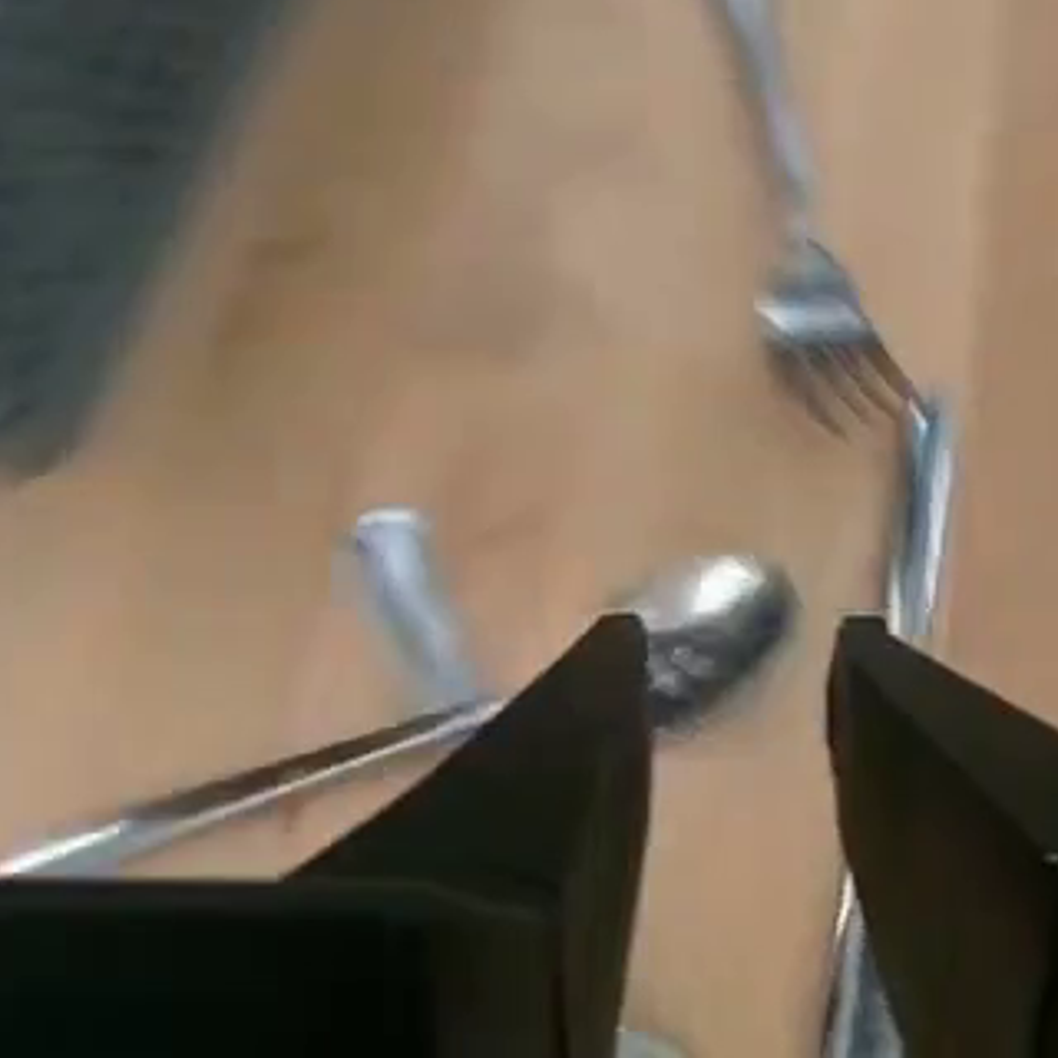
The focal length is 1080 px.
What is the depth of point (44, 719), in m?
0.225
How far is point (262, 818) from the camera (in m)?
0.221
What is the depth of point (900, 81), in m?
0.309
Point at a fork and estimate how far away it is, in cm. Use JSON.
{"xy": [834, 365], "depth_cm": 27.2}
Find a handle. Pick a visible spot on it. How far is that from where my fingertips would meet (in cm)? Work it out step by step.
Where the fingertips would meet: at (756, 660), depth ~ 11.0 cm
Handle: at (408, 600), depth ~ 24.1 cm
Forward = object depth - fingertip depth = 24.1 - 11.0 = 13.1 cm
Right of the fingertips ~ -6.6 cm
Down from the fingertips ~ 0.9 cm
Distance = sqrt(forward**2 + right**2 + down**2) = sqrt(13.1**2 + (-6.6)**2 + 0.9**2) = 14.7 cm
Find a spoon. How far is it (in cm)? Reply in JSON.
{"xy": [709, 606], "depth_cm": 24.6}
